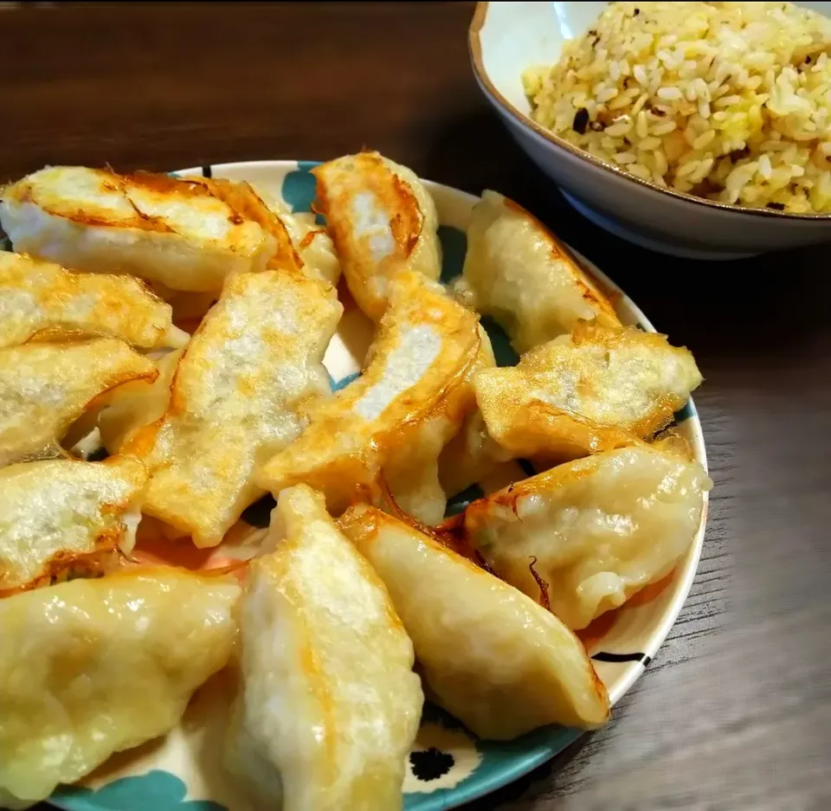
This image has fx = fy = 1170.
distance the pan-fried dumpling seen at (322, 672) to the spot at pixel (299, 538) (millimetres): 35
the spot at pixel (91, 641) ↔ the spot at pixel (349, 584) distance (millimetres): 61
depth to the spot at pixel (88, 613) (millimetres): 268
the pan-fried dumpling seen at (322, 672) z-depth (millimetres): 259
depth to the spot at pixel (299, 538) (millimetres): 279
